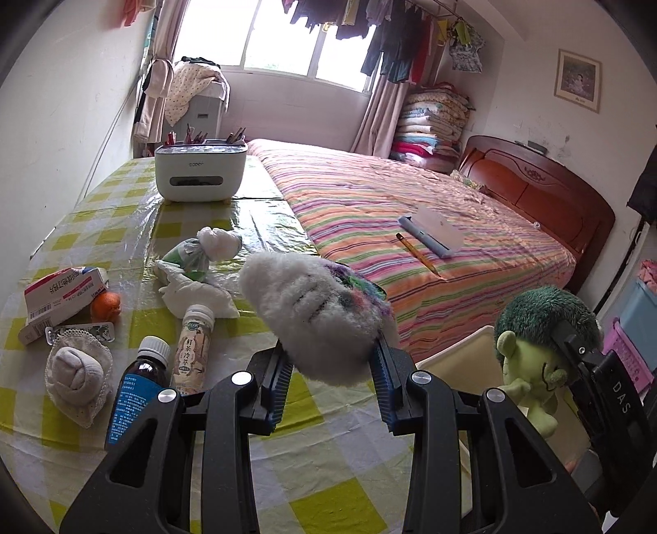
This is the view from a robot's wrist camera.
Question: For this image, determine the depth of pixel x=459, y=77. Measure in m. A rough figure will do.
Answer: 2.06

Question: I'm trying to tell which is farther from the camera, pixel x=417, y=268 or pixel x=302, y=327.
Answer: pixel x=417, y=268

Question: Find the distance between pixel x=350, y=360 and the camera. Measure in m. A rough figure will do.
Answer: 0.10

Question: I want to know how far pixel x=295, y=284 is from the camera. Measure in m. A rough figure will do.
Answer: 0.10

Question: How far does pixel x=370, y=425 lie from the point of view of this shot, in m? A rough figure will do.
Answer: 0.19

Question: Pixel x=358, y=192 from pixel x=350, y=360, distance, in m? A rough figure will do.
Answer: 0.71

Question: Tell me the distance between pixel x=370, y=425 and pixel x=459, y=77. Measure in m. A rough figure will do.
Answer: 3.41

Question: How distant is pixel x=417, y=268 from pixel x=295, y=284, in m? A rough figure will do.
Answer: 0.37

